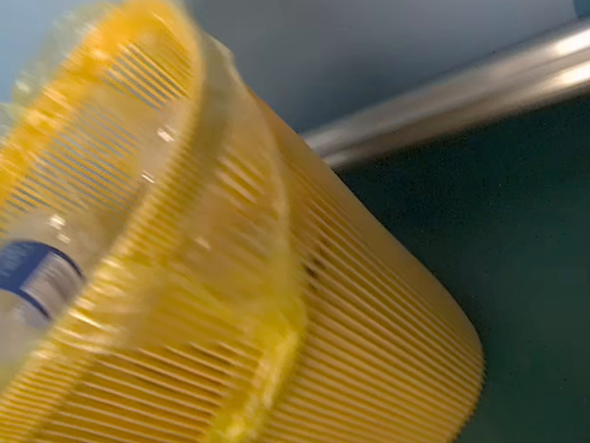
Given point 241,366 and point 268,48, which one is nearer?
point 241,366

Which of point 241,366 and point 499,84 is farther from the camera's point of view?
point 499,84

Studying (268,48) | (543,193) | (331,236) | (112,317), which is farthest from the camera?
(268,48)

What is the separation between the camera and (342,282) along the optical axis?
0.31 meters

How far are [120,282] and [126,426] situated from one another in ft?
0.23

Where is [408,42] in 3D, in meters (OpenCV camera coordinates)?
(0.096, -0.139, 0.476)

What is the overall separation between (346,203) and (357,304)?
0.186 feet

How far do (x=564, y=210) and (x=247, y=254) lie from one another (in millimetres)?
295

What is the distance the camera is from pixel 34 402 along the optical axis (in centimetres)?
24.4

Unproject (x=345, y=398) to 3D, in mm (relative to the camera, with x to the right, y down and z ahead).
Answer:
(31, 94, 340)

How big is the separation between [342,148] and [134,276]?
0.33 meters

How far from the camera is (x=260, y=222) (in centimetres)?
26.3

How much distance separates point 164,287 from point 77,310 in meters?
0.03

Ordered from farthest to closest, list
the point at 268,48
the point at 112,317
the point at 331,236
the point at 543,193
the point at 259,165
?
1. the point at 268,48
2. the point at 543,193
3. the point at 331,236
4. the point at 259,165
5. the point at 112,317

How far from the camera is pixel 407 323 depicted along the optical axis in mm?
359

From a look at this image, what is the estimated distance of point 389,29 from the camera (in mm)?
469

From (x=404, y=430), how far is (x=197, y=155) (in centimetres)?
24.1

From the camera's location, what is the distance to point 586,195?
17.04 inches

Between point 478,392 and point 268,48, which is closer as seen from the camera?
point 478,392

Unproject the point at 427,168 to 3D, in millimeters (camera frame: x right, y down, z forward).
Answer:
(132, -49, 563)

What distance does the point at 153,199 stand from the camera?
230mm

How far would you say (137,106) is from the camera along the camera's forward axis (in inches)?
16.74

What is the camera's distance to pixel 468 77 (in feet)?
1.46
